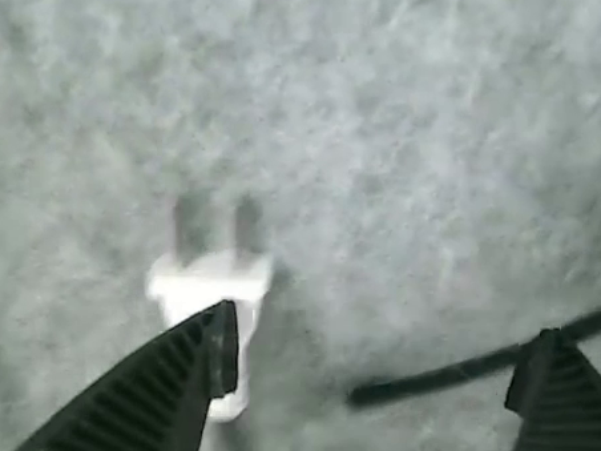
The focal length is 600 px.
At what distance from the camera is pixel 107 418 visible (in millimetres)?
92

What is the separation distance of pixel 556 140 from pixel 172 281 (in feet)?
0.259

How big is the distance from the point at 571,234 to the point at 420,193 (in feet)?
0.101

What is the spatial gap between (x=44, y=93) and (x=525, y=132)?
8.9 cm

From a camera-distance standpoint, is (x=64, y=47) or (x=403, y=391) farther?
(x=403, y=391)

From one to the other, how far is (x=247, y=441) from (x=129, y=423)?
6.2 centimetres

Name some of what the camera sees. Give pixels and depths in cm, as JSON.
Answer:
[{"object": "white plug", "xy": [198, 282], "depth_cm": 12.3}]

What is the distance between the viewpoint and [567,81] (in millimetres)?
106

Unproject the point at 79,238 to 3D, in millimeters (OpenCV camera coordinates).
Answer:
(-47, 3, 124)

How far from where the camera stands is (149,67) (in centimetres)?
10.7

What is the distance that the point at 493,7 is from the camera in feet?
0.332

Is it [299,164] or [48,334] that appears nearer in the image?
[299,164]

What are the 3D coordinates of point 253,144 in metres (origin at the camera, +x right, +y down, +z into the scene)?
(-0.009, -0.015, 0.113)

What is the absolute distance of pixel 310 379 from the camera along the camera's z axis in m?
0.139

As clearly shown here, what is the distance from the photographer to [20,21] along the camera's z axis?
4.11 inches

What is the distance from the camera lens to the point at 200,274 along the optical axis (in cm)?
12.4

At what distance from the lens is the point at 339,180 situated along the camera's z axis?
0.381ft
